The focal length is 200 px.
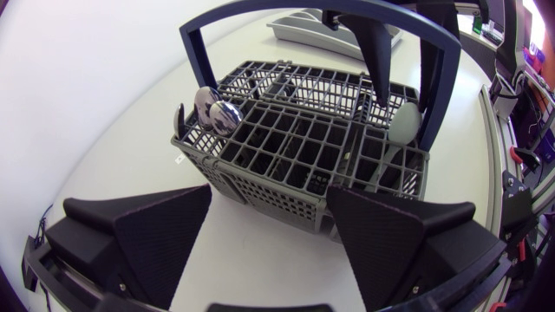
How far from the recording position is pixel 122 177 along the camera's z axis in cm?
32.2

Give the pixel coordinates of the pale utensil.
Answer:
[403,123]

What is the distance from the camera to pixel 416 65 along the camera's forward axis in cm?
37.1

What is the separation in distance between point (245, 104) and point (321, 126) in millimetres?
75

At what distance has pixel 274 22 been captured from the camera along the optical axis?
53.1 cm

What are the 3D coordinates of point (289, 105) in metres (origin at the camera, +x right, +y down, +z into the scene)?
(0.018, -0.032, 0.173)

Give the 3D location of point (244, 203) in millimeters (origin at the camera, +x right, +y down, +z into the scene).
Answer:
(-30, 76, 234)

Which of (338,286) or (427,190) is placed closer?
(338,286)

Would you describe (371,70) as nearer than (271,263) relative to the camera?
Yes

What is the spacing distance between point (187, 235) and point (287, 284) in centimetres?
16.4

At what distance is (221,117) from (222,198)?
0.14 m

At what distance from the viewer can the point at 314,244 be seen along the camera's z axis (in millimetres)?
199

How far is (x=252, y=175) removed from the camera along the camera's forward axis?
14.1 centimetres

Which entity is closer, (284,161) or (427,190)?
(284,161)

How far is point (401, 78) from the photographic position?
34.7 centimetres

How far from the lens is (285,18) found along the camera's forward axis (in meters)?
0.55

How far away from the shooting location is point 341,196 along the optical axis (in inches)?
3.56

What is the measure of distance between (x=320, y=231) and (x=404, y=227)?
18.4 cm
